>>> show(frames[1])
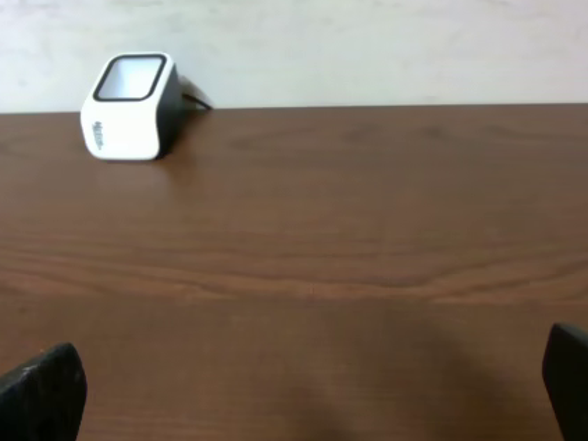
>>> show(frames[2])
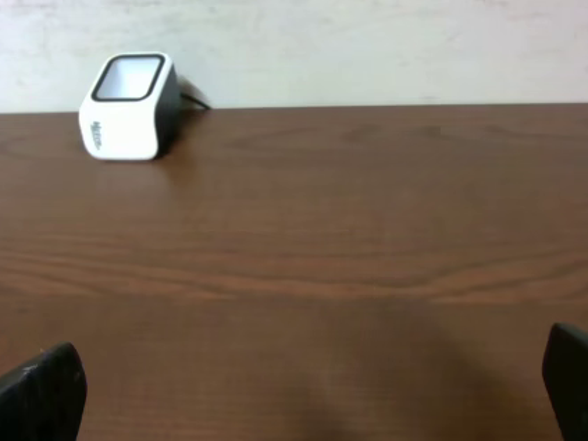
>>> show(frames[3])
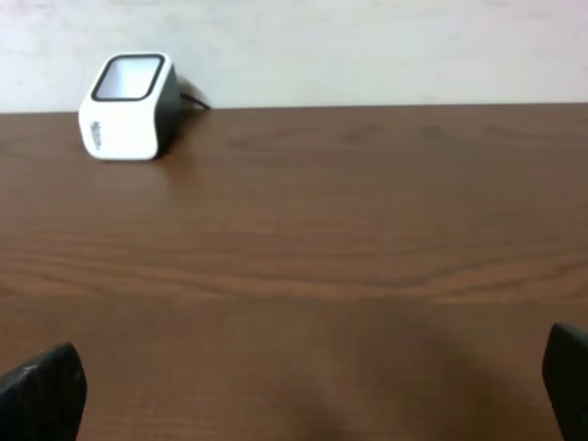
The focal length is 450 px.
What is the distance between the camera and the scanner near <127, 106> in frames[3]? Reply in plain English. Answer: The camera is 479 mm from the scanner near <127, 106> in frames[3].
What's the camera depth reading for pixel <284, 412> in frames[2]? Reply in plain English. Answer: Somewhere near 256 mm.
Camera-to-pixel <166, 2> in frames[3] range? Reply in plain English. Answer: 550 mm from the camera.
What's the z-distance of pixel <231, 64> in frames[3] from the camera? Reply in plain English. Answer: Depth: 590 mm.
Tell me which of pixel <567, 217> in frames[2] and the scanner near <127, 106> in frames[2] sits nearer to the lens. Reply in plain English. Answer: Pretty sure it's pixel <567, 217> in frames[2].
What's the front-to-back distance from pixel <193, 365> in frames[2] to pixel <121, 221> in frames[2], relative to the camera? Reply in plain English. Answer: Approximately 130 mm.
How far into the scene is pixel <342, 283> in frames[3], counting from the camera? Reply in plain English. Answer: Depth: 336 mm.
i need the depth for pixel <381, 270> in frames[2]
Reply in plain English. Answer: It's roughly 345 mm from the lens.
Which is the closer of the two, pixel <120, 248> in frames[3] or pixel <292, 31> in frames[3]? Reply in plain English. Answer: Pixel <120, 248> in frames[3] is nearer.
